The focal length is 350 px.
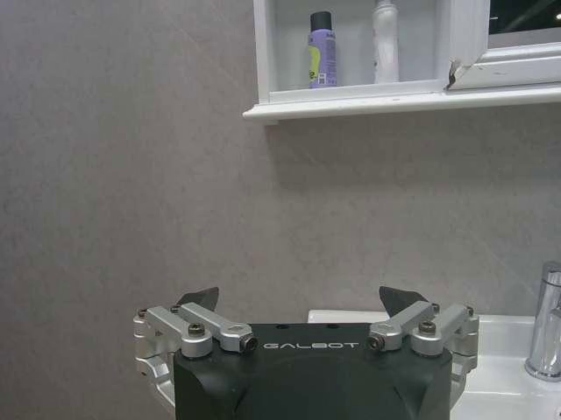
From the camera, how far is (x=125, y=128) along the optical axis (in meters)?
0.708

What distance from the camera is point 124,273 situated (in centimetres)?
77.3

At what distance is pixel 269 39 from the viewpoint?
0.552m

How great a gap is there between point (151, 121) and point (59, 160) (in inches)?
9.49

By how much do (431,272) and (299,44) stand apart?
1.578 feet

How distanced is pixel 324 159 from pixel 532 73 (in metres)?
0.326

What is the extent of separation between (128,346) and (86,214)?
323mm

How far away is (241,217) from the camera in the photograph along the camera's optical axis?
69.4cm

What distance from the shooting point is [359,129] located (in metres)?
0.620

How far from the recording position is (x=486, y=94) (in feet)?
1.537

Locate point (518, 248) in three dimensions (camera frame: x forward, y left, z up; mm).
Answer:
(608, -420, -60)

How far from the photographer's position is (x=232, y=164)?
2.225ft

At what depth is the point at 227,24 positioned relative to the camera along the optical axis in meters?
0.633

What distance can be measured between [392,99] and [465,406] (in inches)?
19.27

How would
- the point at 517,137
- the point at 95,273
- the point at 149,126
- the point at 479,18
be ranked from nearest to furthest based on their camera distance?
the point at 479,18 → the point at 517,137 → the point at 149,126 → the point at 95,273

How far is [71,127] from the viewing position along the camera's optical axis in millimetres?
731

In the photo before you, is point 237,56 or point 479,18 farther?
point 237,56

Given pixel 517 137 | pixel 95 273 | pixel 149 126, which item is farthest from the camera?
pixel 95 273

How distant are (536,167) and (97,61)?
84.2cm

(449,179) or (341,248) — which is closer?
(449,179)

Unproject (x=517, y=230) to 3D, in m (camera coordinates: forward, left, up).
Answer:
(0.603, -0.415, -0.029)

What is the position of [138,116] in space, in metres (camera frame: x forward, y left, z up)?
(0.698, 0.289, 0.198)
